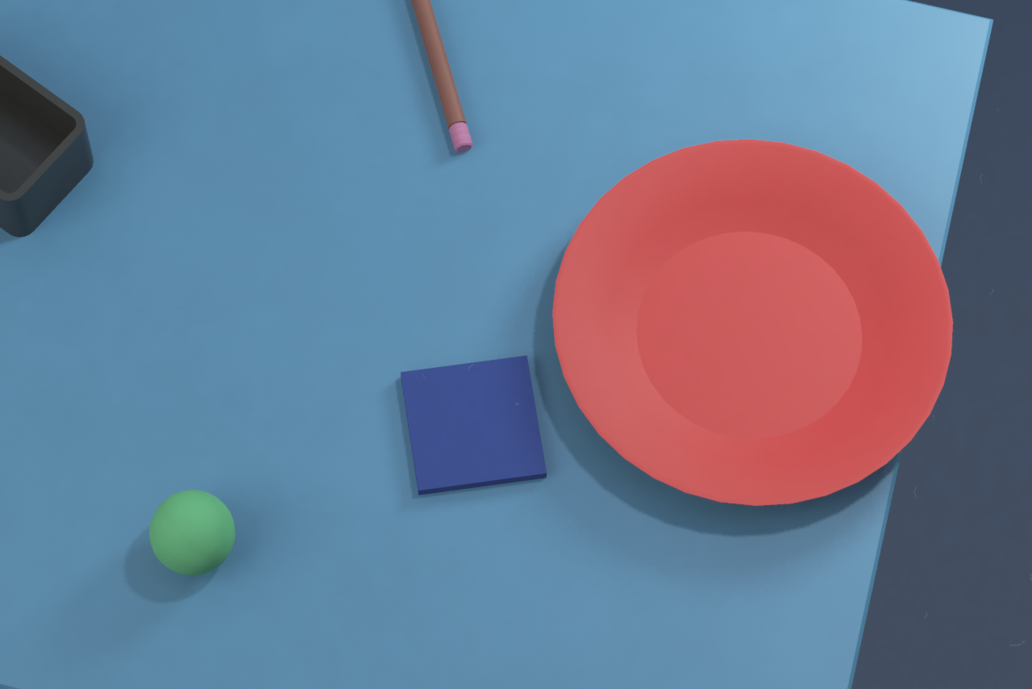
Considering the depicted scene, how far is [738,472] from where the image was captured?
1.568m

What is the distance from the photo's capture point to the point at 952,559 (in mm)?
2328

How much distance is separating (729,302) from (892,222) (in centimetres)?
9.6

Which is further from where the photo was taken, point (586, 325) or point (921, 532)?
point (921, 532)

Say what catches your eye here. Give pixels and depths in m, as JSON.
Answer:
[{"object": "ball", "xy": [192, 532], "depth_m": 1.521}]

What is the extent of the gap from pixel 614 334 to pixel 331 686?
237mm

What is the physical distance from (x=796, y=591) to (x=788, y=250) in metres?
0.189

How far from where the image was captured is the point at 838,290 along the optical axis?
162.1 centimetres

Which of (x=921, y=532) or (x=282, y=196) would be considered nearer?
(x=282, y=196)

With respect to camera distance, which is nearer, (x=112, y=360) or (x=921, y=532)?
(x=112, y=360)

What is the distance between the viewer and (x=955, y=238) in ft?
7.990

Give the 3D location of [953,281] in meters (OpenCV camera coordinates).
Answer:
(0.344, -0.049, 2.420)

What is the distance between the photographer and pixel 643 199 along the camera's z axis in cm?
162.5

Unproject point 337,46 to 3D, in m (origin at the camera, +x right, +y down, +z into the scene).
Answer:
(-0.097, -0.162, 1.679)

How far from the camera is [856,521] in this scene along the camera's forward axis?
1574 mm

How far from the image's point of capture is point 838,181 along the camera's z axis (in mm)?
1628

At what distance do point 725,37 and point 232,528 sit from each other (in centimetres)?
39.4

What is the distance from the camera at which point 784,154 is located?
1.632 metres
